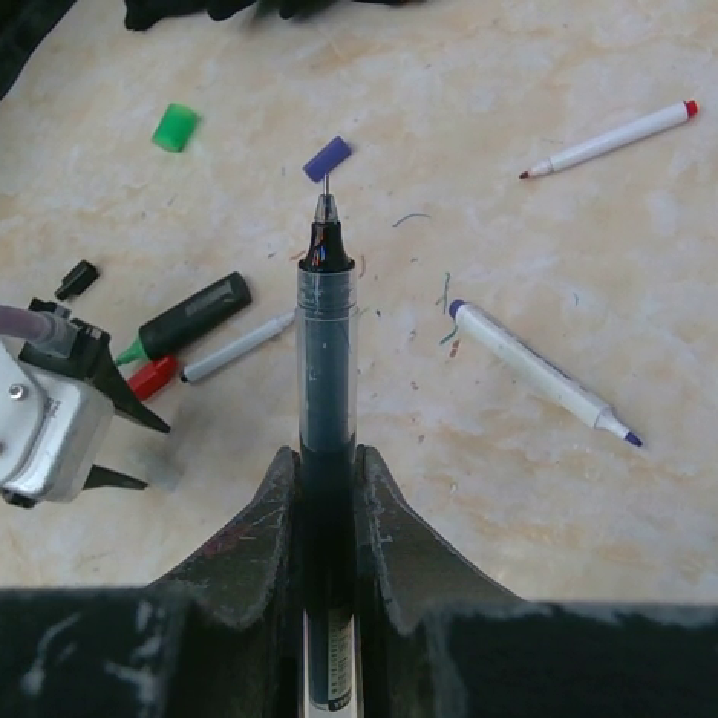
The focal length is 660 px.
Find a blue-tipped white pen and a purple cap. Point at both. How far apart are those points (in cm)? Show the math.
Blue-tipped white pen: at (562, 389), depth ≈ 30.0 cm
Purple cap: at (332, 153), depth ≈ 40.7 cm
Gap in the image plane ≈ 17.8 cm
Depth gap = 40.7 − 30.0 = 10.7 cm
Straight-line distance = √(gap in the image plane² + depth gap²) = √(17.8² + 10.7²) = 20.8 cm
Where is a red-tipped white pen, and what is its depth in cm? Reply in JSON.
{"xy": [666, 118], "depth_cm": 32.3}
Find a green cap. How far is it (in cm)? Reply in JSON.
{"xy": [179, 121], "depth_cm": 47.6}
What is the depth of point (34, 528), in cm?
41.9
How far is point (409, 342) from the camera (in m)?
0.35
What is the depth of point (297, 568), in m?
0.08
